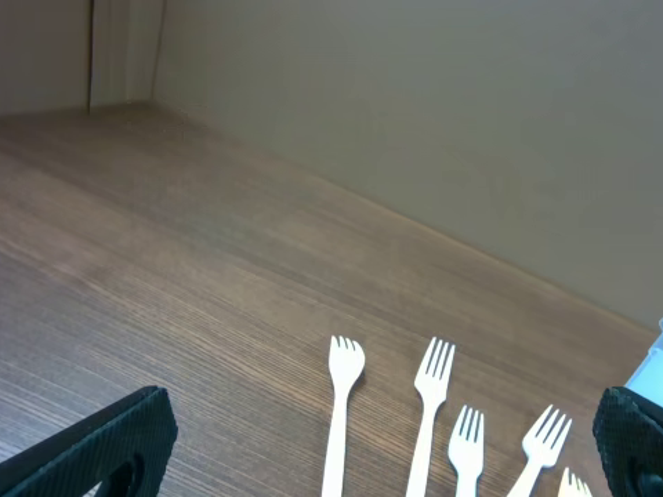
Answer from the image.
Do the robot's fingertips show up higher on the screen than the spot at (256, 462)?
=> Yes.
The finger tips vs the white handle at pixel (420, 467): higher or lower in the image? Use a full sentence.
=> The finger tips are higher in the image.
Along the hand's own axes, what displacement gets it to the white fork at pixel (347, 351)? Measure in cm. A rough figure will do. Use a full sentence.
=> Go 3 cm to the left, 15 cm down and 21 cm forward.
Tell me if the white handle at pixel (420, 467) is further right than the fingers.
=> yes
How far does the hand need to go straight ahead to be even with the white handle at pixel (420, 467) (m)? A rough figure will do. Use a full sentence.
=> The white handle at pixel (420, 467) lies ahead of the gripper tips, along the gripper axis, by 0.13 m.
